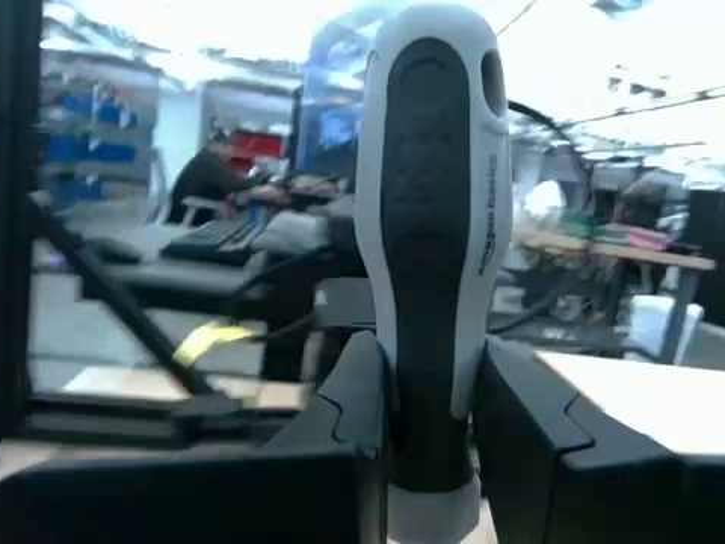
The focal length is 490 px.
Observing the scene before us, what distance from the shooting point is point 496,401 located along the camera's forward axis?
0.083 metres

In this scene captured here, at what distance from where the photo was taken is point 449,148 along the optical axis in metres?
0.082

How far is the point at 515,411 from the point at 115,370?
66.1 cm

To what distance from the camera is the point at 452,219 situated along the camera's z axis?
8.3 cm

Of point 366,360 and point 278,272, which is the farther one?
point 278,272

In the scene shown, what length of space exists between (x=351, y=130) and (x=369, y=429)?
1.172 metres

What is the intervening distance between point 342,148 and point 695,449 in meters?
0.936

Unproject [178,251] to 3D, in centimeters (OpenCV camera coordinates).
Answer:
(-34.1, -3.8, 93.4)

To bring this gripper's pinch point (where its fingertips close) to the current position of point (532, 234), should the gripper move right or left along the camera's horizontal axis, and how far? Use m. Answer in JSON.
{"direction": "right", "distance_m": 0.827}

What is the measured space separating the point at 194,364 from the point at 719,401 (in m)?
0.976

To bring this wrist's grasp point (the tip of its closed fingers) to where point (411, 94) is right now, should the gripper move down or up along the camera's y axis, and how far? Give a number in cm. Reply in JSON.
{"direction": "up", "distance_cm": 4.9}

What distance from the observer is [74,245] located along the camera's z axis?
0.451 meters

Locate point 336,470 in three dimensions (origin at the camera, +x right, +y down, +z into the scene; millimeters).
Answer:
(-2, 15, 37)

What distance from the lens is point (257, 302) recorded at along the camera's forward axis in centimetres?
81.1

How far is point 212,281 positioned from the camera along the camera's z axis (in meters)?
0.813

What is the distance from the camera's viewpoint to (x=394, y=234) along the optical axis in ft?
0.282

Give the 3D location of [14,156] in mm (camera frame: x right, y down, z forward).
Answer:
(-288, -96, 421)

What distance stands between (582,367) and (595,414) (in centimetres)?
105.7

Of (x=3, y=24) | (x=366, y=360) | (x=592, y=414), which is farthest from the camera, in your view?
(x=3, y=24)

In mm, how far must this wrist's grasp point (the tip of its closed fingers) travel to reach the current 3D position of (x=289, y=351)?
674

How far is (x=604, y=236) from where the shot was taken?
8.205 ft

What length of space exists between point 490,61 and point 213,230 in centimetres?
110.2

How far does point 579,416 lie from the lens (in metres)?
0.065

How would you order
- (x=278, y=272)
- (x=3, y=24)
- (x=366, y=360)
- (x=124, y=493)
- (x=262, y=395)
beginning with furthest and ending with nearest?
(x=278, y=272) → (x=262, y=395) → (x=3, y=24) → (x=366, y=360) → (x=124, y=493)

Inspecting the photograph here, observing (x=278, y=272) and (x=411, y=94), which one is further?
(x=278, y=272)

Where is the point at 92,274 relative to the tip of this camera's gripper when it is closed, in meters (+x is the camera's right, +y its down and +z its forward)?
(-0.261, -0.017, 0.347)

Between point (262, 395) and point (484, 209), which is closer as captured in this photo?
point (484, 209)
